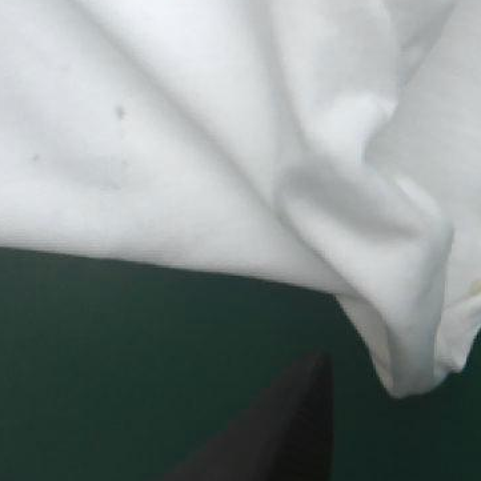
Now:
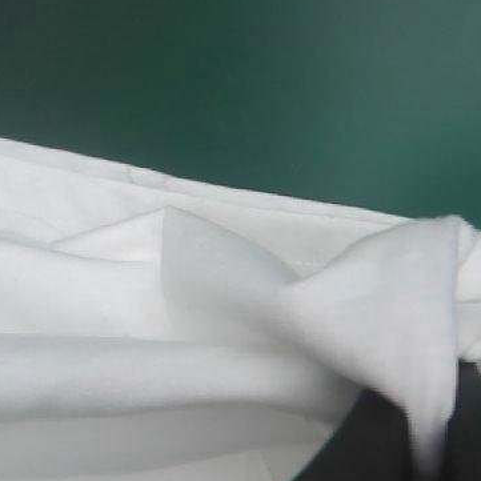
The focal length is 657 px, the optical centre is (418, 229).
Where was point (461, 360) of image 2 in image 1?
moved
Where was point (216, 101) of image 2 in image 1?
out of view
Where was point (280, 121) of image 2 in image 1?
out of view
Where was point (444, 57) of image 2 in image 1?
out of view
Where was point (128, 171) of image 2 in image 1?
out of view
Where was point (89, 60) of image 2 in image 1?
out of view
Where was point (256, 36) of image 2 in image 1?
out of view
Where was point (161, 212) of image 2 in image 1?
out of view
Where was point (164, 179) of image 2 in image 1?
out of view
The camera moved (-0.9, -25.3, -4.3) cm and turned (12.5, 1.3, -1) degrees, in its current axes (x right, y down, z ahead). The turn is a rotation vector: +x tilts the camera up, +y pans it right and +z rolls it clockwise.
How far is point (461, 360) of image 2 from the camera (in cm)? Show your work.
Same point in image 1: it moved, so can't triangulate
Depth: about 11.4 cm
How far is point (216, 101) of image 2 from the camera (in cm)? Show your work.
Same point in image 1: out of view, so can't triangulate
Depth: about 18.7 cm
